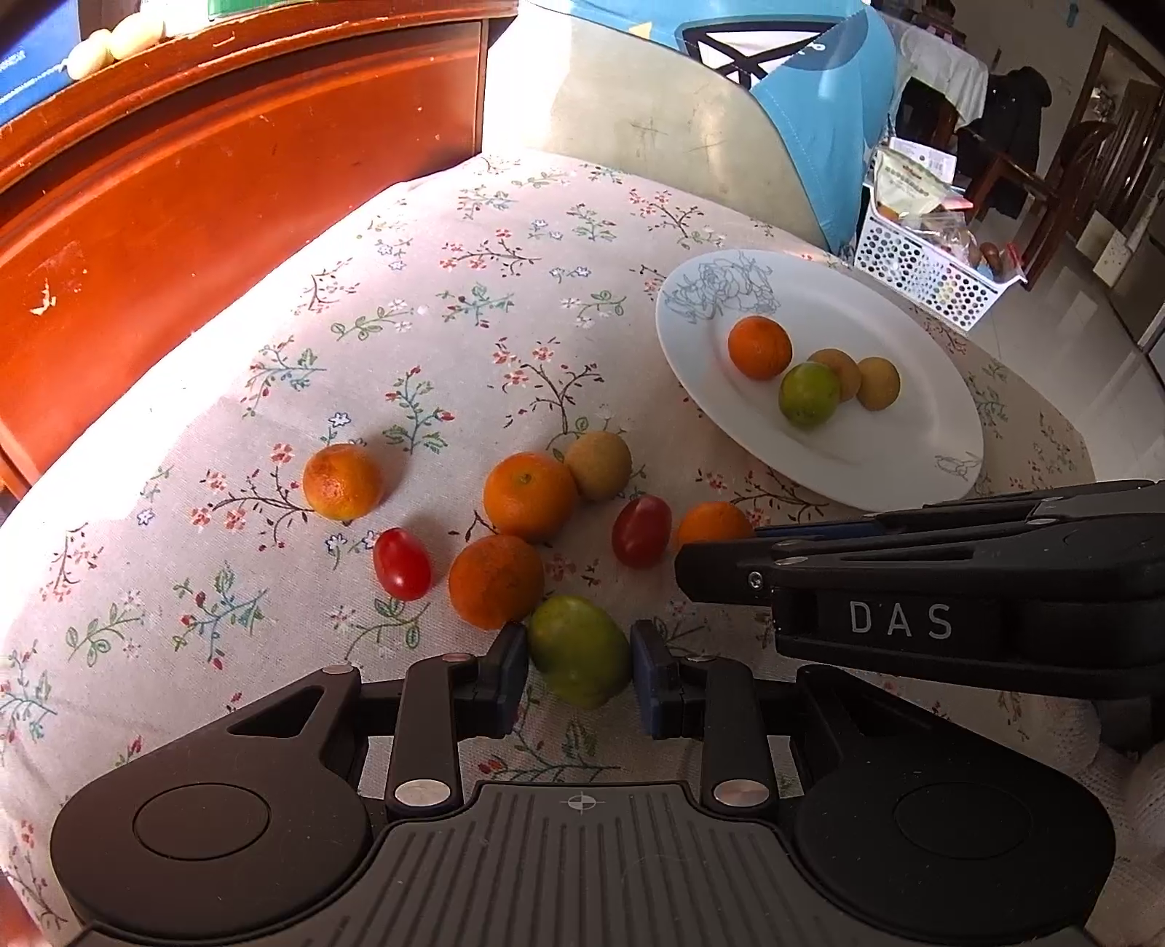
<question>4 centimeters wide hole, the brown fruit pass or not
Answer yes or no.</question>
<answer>yes</answer>
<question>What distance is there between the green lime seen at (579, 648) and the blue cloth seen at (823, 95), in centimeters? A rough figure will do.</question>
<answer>39 centimeters</answer>
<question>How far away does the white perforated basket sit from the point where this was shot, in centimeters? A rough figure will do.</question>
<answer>99 centimeters</answer>
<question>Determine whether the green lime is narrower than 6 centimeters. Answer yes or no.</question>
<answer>yes</answer>
